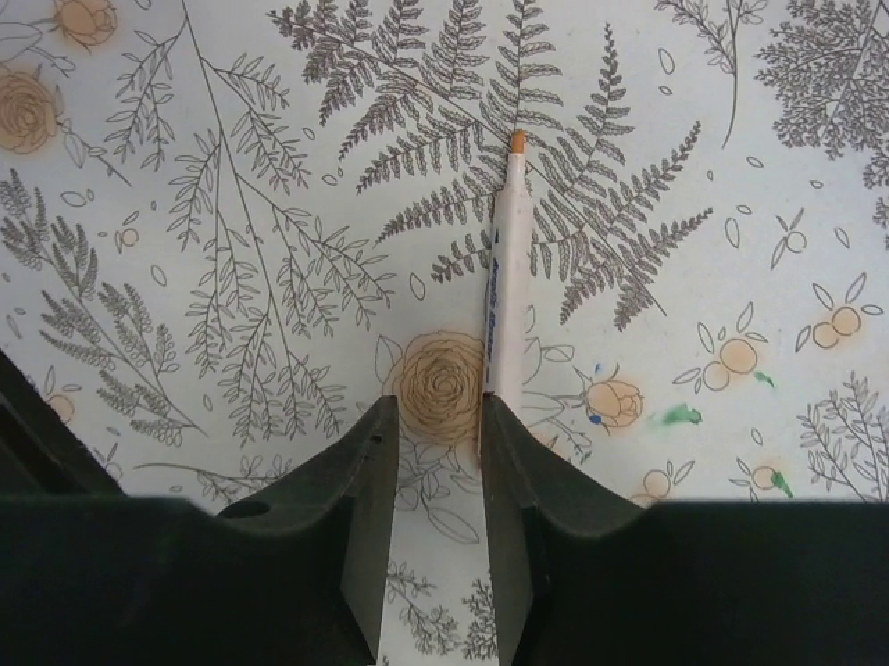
Question: how much further forward from fingertips to the white pen at (514, 208)
Use inches.
Answer: Around 2.7 inches.

Question: Are the gripper and the white pen at (514, 208) aligned to within 2 inches?
Answer: Yes.

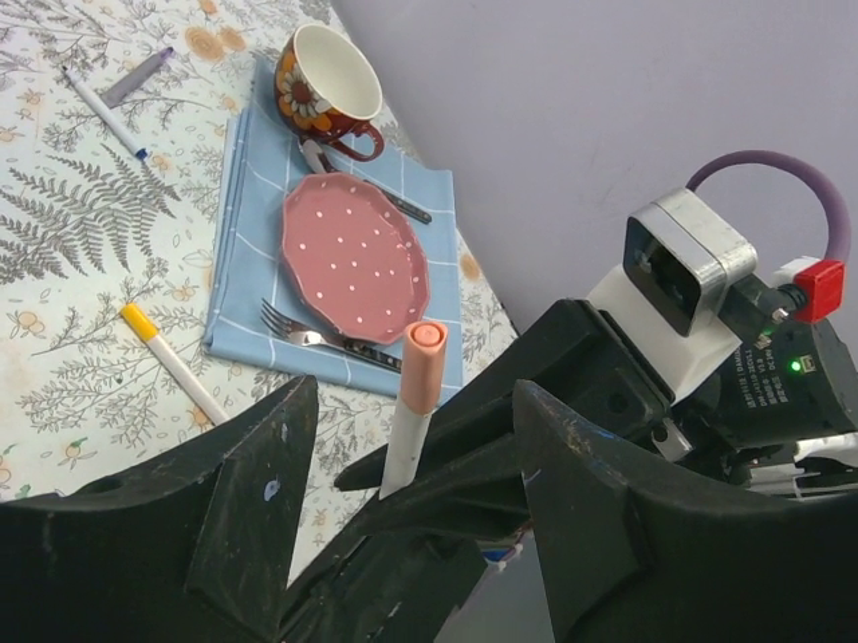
Question: how much further forward from fingertips to the orange-pink pen cap at (424, 342)
Use inches.
Answer: Around 0.3 inches.

Question: Are the gripper and the orange-pink pen cap at (424, 342) aligned to within 1 inch?
Answer: Yes.

